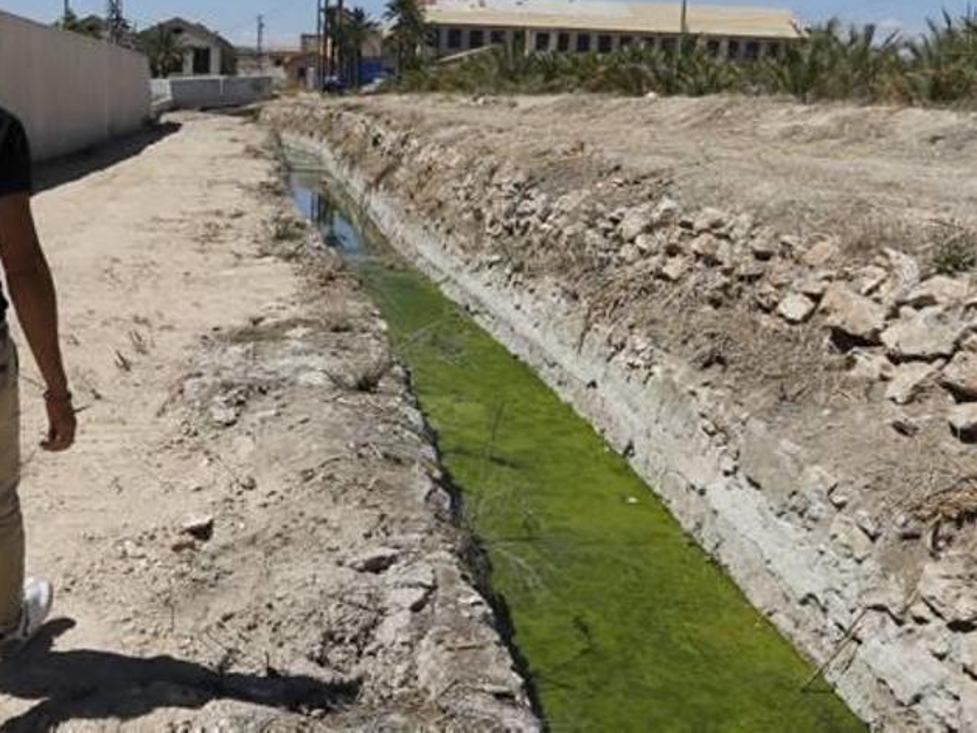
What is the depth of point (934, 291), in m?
6.156
